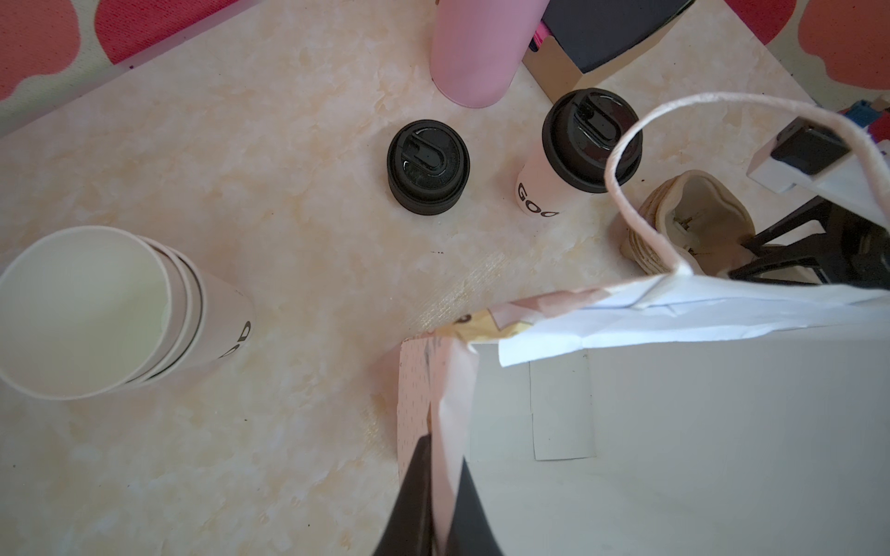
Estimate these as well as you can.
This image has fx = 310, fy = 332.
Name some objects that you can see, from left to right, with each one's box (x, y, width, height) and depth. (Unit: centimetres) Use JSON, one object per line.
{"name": "white paper cup", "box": [125, 236, 76, 149], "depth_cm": 19.1}
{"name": "white paper cup", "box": [134, 247, 120, 138], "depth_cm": 24.4}
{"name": "black plastic cup lid", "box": [387, 120, 83, 95], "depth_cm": 31.9}
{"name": "pink tumbler", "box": [430, 0, 119, 108], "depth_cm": 30.9}
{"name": "cardboard cup carrier", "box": [514, 88, 128, 130], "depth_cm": 26.5}
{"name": "white paper cup", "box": [514, 137, 77, 81], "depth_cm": 31.6}
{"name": "black plastic cup lid", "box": [542, 88, 100, 105], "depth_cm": 25.6}

